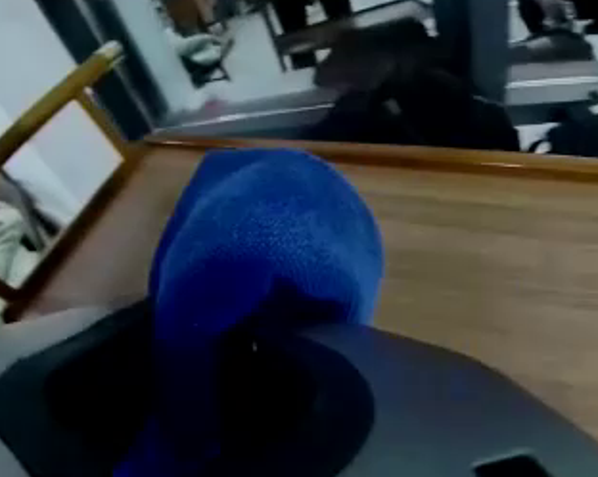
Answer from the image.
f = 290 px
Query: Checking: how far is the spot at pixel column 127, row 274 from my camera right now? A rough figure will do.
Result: Around 0.23m.
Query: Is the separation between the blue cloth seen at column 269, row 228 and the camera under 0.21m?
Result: Yes.
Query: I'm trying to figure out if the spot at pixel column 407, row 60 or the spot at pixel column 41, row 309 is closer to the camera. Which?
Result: The spot at pixel column 41, row 309.
